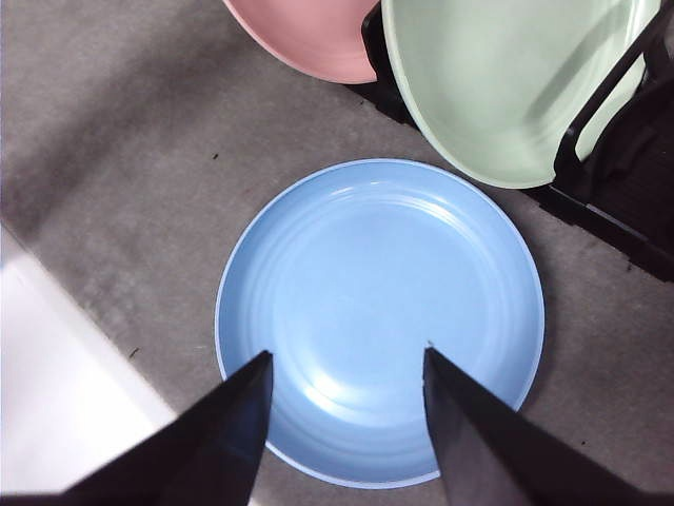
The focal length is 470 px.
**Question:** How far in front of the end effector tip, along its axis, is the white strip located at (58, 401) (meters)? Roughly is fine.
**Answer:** 0.17 meters along the approach axis.

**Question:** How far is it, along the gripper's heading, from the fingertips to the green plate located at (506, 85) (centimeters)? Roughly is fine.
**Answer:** Estimated 20 centimeters.

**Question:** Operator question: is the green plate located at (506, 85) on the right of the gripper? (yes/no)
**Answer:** Yes

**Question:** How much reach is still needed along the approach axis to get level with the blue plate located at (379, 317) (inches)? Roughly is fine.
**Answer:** I'd say 7 inches.

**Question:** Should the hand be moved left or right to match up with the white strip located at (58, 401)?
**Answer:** My answer: left.

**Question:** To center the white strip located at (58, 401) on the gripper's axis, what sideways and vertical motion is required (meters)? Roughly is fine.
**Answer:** Go 0.20 meters to the left and 0.15 meters down.

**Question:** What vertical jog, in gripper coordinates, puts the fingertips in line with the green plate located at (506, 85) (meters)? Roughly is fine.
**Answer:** The gripper's vertical error to the green plate located at (506, 85), expressed in its own frame, is 0.06 meters up.

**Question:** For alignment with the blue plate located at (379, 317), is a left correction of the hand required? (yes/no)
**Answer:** No

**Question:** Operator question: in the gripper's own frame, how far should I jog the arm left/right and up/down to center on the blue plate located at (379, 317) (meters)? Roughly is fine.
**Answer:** In gripper coordinates, pointing the fingers straight at the blue plate located at (379, 317) calls for a shift of 0.02 meters to the right and 0.08 meters down.

